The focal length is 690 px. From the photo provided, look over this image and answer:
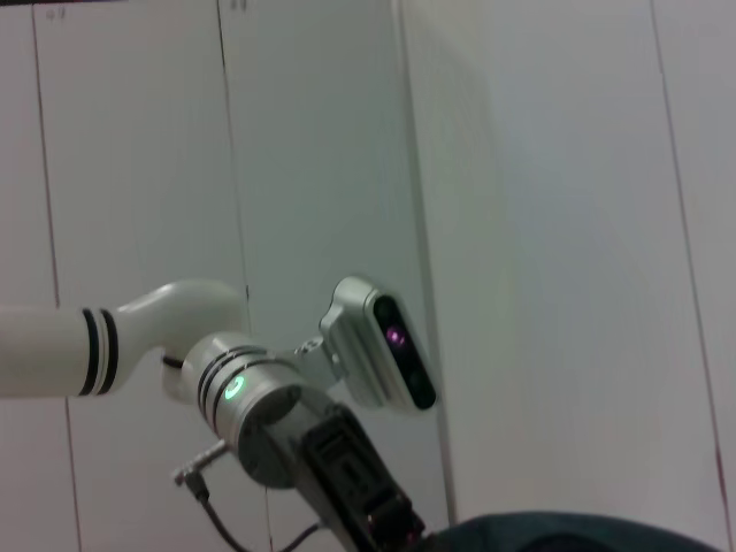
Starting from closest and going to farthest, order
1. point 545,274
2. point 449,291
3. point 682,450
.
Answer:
point 682,450, point 545,274, point 449,291

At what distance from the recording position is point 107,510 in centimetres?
141.0

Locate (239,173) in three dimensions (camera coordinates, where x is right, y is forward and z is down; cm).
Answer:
(-27.3, 140.5, -21.3)

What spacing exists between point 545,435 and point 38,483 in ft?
3.39

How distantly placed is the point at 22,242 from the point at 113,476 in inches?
19.61

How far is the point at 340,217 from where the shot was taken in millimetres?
1416

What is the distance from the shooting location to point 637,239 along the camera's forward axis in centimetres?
68.7

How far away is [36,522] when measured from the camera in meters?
1.40

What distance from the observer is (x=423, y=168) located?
4.374 feet

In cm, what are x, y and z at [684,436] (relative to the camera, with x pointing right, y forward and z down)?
(28.5, 64.8, 14.6)

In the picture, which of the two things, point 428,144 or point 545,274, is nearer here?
point 545,274

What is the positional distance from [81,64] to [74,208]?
283 mm

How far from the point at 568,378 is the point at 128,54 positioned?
1.07m

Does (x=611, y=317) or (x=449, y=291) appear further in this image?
(x=449, y=291)

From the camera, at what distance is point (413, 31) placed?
131.8 centimetres

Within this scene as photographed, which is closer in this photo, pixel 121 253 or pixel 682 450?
pixel 682 450

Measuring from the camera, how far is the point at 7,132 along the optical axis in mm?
1368

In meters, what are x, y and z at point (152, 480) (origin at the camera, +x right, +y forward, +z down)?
(-0.449, 1.413, 0.406)

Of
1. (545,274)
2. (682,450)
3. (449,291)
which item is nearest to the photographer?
(682,450)

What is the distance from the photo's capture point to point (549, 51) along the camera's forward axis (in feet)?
2.69

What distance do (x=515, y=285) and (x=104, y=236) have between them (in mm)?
850

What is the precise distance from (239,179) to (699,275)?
0.99m

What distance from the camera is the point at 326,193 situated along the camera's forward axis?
141.5 centimetres
